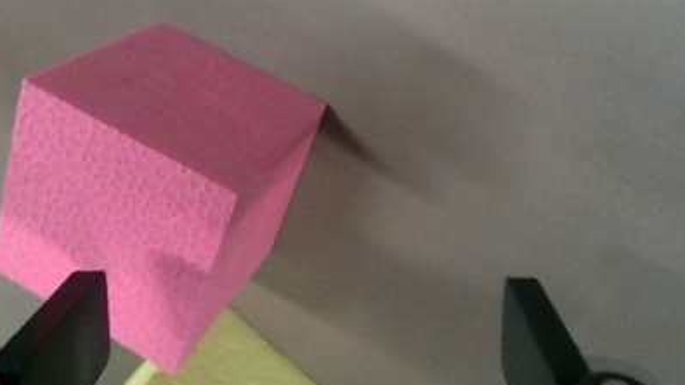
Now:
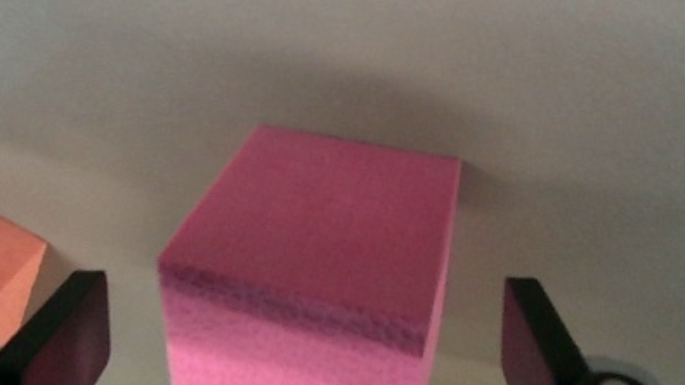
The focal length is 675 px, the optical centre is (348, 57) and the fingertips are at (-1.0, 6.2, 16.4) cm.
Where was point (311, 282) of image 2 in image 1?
[152, 138]
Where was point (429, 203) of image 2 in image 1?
[285, 121]
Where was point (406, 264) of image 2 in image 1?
[241, 154]
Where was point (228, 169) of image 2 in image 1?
[118, 41]
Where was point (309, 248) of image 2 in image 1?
[162, 116]
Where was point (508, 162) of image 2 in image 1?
[368, 117]
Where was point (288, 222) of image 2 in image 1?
[153, 94]
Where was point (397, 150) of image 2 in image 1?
[276, 78]
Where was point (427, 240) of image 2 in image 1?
[271, 145]
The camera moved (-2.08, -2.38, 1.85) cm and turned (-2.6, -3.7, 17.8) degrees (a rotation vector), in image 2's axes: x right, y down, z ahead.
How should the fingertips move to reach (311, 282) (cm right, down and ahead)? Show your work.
Match in image 1: (152, 138)
Lens distortion: small
Corrected for the turn = (152, 138) rotated by (2.6, 3.7, -17.8) degrees = (227, 155)
Parallax in y = 155 - 282 = -127 px
Pixels from centre = 155 - 57 = 98 px
Depth = (focal length * move down - pixels from centre * move ahead) / parallax = (675 * (-2.38) - 98 * 1.85) / (-127) = (-1606.5 - 181.3) / (-127) = -1787.8 / (-127) = 14.1 cm
Right of the camera = (x - centre x) * depth / focal length = (311 - 348) * 14.1 / 675 = -0.8 cm
Down from the camera = (y - centre y) * depth / focal length = (282 - 57) * 14.1 / 675 = 4.7 cm
Offset = (right, down, depth) - fingertips = (-0.8, 4.7, 14.1) - (-1.0, 6.2, 16.4) = (0.2, -1.5, -2.3) cm
Is that point where the fingertips would close? maybe
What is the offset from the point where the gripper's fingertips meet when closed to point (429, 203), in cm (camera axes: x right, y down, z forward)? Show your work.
Match in image 1: (285, 121)
Lens distortion: small
Corrected for the turn = (285, 121) rotated by (2.6, 3.7, -17.8) degrees = (346, 100)
Parallax in y = 100 - 203 = -103 px
Pixels from centre = 100 - 57 = 43 px
Depth = (focal length * move down - pixels from centre * move ahead) / parallax = (675 * (-2.38) - 43 * 1.85) / (-103) = (-1606.5 - 79.55) / (-103) = -1686.05 / (-103) = 16.4 cm
Right of the camera = (x - centre x) * depth / focal length = (429 - 348) * 16.4 / 675 = 2.0 cm
Down from the camera = (y - centre y) * depth / focal length = (203 - 57) * 16.4 / 675 = 3.5 cm
Offset = (right, down, depth) - fingertips = (2.0, 3.5, 16.4) - (-1.0, 6.2, 16.4) = (3.0, -2.7, 0.0) cm
Is that point where the fingertips would close? no
